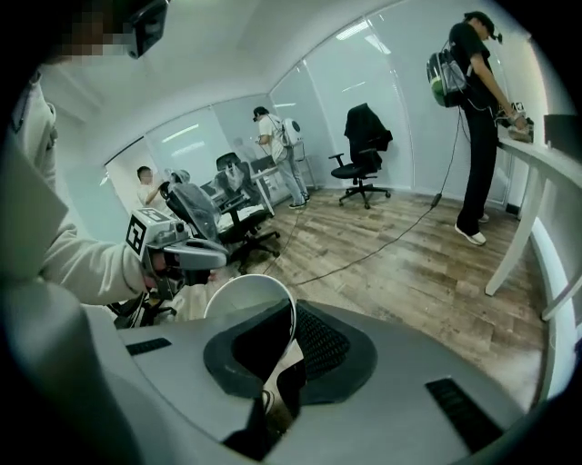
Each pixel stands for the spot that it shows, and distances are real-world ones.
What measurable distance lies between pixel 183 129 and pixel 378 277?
10.772ft

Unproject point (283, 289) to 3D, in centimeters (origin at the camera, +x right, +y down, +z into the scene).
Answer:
(-0.9, 4.7, 11.5)

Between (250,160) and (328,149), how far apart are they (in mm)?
1474

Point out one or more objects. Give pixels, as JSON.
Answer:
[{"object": "cup", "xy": [245, 292]}]

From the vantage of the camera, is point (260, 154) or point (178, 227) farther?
point (260, 154)

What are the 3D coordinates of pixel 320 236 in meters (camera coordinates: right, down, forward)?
(0.269, 0.014, 1.371)

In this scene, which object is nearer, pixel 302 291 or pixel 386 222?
pixel 302 291

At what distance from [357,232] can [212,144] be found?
105.84 inches

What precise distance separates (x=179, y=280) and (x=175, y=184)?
1089 mm

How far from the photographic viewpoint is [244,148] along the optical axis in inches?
90.00

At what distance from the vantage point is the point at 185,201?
3.006ft

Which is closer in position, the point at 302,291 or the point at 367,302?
the point at 367,302

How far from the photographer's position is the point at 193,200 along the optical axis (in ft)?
3.17

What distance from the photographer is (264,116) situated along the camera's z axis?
1567mm

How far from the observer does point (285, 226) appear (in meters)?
1.85

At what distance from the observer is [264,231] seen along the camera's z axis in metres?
1.98

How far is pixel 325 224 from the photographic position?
1.53 meters

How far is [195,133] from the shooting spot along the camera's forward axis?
1.75 meters
